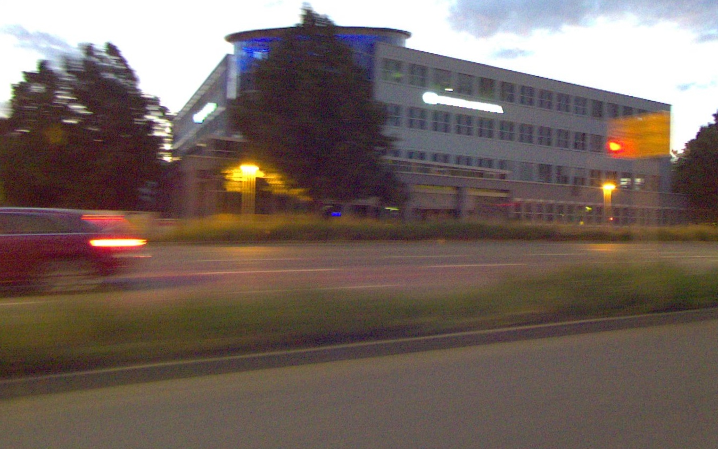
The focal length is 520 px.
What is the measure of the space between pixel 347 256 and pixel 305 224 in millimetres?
6719

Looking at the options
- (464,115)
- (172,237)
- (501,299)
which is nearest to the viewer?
(501,299)

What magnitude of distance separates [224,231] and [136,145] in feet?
43.3

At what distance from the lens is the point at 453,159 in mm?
47335

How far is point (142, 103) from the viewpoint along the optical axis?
112 ft

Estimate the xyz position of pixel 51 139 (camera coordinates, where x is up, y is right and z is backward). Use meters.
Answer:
(4.97, -18.54, -32.81)

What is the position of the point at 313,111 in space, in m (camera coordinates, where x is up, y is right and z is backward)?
(5.70, -2.37, -27.70)

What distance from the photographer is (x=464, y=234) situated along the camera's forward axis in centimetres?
2657

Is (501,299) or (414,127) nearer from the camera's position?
(501,299)

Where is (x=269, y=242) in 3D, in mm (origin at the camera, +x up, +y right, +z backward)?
(-752, -3828, -22990)

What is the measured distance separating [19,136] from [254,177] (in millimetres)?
17526

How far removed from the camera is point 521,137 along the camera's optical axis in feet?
192

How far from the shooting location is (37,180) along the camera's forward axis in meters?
34.4

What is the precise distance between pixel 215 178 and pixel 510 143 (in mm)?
29338

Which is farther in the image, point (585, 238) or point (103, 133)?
point (103, 133)

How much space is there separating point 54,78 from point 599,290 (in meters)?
36.1

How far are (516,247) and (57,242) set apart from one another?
18.6 metres

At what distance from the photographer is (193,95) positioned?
6475cm

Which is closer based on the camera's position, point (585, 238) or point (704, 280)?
point (704, 280)

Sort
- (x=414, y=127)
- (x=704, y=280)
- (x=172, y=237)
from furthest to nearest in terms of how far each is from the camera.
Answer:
(x=414, y=127) → (x=172, y=237) → (x=704, y=280)

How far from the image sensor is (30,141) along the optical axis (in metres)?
35.7

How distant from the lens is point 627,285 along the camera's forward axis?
7297 millimetres

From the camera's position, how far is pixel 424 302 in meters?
6.59
